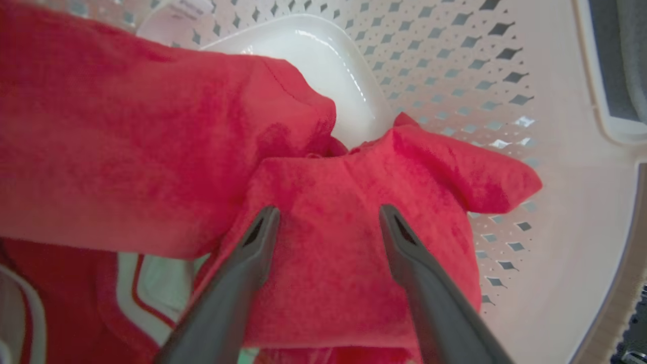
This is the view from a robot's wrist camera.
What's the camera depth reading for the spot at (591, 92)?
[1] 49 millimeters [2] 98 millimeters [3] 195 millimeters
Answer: 2
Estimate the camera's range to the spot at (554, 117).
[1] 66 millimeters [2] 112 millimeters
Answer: 2
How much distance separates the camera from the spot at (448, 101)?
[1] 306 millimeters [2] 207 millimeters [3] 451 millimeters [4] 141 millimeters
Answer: 4
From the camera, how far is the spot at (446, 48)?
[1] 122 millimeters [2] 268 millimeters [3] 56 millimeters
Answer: 1
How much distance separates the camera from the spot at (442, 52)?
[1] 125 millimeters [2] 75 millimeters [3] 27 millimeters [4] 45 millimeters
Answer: 1
